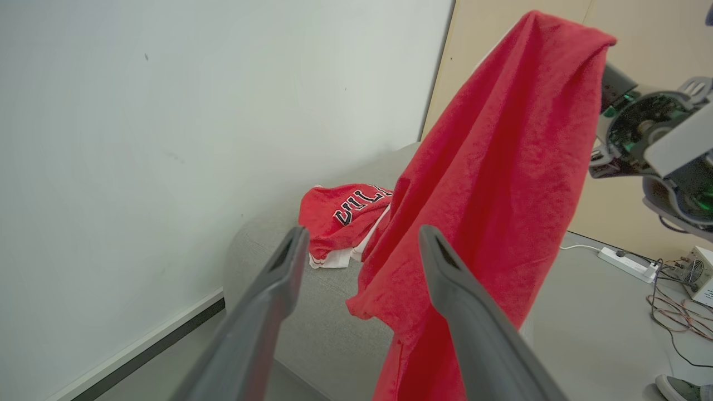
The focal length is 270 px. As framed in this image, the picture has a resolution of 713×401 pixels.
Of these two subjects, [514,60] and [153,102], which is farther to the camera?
[153,102]

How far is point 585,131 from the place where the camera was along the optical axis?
15.4 cm

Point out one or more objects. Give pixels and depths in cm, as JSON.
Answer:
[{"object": "sofa", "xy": [262, 251], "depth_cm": 49.2}, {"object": "power strip", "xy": [624, 260], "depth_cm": 119.0}, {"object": "hanging garment", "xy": [490, 184], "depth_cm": 18.1}, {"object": "jersey", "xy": [340, 211], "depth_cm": 46.8}]

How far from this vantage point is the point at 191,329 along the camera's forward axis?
66.9 cm

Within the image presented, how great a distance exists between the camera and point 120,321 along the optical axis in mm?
507

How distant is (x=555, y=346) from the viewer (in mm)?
789

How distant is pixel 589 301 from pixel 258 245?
1186 millimetres

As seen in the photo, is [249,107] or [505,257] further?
[249,107]

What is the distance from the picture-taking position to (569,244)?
1.33 metres

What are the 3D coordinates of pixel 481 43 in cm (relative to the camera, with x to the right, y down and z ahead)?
(65.1, -88.3, 137.2)

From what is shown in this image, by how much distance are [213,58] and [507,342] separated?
1.996ft

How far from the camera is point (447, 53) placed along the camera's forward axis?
1485mm

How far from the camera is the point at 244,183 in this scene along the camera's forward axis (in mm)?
665

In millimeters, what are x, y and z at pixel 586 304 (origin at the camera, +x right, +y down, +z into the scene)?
(847, 339, 957)

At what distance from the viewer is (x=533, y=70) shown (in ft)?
0.57

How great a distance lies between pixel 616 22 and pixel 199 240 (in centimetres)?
174.3

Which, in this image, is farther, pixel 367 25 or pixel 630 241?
pixel 630 241

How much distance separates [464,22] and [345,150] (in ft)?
3.43
